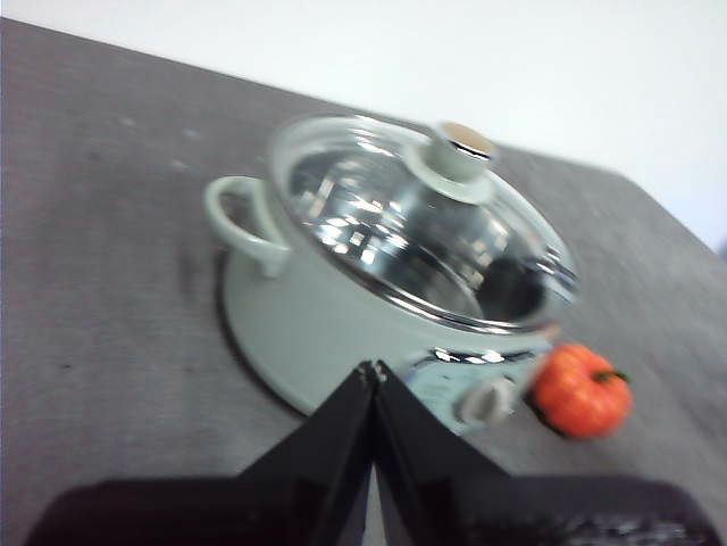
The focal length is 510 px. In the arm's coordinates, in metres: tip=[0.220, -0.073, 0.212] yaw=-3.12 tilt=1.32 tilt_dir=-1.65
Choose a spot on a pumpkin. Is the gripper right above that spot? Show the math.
Pumpkin: pixel (581, 391)
Where the gripper would land: below the picture
Gap right in the picture: about 0.247 m
Gap up in the picture: about 0.198 m
Picture right, in the arm's axes = (cos(yaw), sin(yaw)) = (cos(-3.12), sin(-3.12)) = (-1.000, -0.022)
Picture up, in the arm's axes = (-sin(yaw), cos(yaw)) = (0.022, -1.000)
Move = gap right * picture right + gap up * picture up = 0.247 * (-1.000, -0.022) + 0.198 * (0.022, -1.000) = (-0.243, -0.203) m
Target = tip + move = (0.220, -0.073) + (-0.243, -0.203) = (-0.023, -0.276) m
Distance to move = sqrt((-0.243)^2 + (-0.203)^2) = 0.317 m
Lined up (within 0.02 m)? 0.317 >= 0.02, so no
